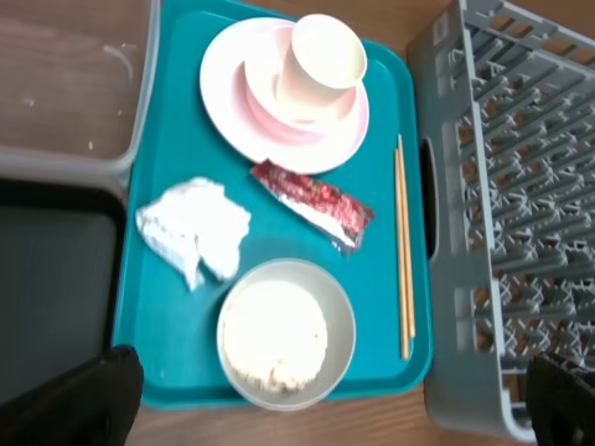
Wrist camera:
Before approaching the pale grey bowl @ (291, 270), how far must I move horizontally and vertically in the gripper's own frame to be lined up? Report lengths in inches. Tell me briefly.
Shift 1.6 in left and 4.9 in down.
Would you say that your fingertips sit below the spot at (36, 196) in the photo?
Yes.
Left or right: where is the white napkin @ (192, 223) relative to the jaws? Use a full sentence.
Aligning the TCP with the white napkin @ (192, 223) requires a shift to the left.
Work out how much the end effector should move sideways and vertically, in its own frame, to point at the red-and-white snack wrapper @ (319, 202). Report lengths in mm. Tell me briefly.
Shift 17 mm left and 84 mm down.
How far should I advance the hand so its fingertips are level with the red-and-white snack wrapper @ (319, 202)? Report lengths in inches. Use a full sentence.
Along the tool axis, the red-and-white snack wrapper @ (319, 202) sits beyond the tool tip by 11.7 in.
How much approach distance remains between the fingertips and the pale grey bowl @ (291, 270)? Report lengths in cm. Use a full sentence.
For the fingertips to be even with the pale grey bowl @ (291, 270), the arm must advance 23.8 cm.
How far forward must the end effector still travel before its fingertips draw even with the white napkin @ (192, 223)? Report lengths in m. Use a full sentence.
Ignoring sideways offset, the white napkin @ (192, 223) is ahead of the fingertips along the approach axis by 0.221 m.
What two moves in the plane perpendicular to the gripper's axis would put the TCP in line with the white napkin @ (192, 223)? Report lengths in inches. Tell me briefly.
Shift 4.6 in left and 2.8 in down.
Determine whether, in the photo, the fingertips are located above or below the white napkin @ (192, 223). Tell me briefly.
The fingertips appear below the white napkin @ (192, 223) in the photo.
